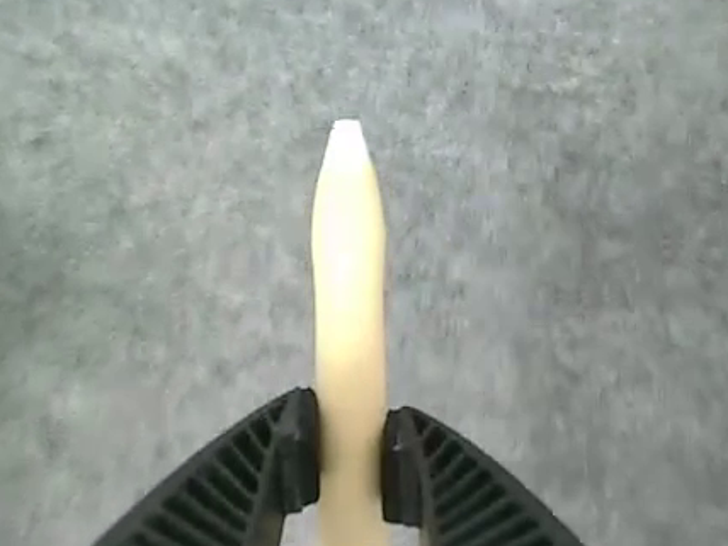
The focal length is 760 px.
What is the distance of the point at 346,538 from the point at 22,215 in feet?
0.493

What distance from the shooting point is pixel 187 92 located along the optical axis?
22.8 cm

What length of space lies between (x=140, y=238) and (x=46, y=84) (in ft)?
0.167

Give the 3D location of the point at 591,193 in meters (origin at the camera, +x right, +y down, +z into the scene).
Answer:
(0.068, -0.024, 0.229)

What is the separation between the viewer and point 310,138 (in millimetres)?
228

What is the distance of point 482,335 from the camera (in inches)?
8.99

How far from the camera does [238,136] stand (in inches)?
8.97

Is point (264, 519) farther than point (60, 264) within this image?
No

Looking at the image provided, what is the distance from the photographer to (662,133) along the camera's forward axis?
229 mm

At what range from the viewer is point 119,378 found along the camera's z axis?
22.8 centimetres

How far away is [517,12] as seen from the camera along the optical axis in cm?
22.8

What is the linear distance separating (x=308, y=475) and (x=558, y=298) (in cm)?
13.1

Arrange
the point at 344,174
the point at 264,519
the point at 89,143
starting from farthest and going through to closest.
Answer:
the point at 89,143
the point at 344,174
the point at 264,519

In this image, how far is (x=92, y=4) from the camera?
227mm

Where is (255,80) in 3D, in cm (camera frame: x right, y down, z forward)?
(-3.1, -5.6, 22.8)

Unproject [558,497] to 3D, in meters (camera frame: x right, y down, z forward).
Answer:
(0.059, 0.068, 0.228)

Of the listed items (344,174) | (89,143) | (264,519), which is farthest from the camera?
(89,143)

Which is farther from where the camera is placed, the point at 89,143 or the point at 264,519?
the point at 89,143

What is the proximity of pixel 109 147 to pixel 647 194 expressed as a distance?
15.9cm

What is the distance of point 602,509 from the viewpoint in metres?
0.228

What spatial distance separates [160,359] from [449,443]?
131mm

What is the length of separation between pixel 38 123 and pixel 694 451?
8.55 inches

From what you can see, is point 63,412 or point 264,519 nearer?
point 264,519
